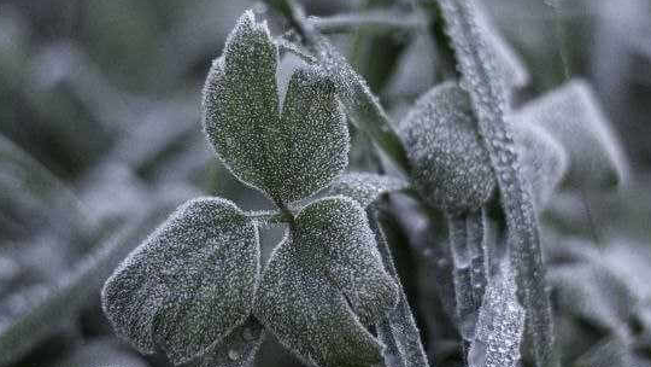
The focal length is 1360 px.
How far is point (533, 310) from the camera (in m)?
0.11
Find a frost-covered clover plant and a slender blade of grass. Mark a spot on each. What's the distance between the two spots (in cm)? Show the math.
Frost-covered clover plant: at (226, 239), depth ≈ 10.6 cm
Slender blade of grass: at (320, 44), depth ≈ 11.2 cm
Gap across the image ≈ 1.7 cm
Depth gap = 11.2 - 10.6 = 0.6 cm
Distance = sqrt(gap across the image^2 + depth gap^2) = sqrt(1.7^2 + 0.6^2) = 1.8 cm
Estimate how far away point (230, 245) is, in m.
0.11
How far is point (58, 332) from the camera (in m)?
0.13
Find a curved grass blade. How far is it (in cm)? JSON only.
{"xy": [494, 139], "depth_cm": 11.4}
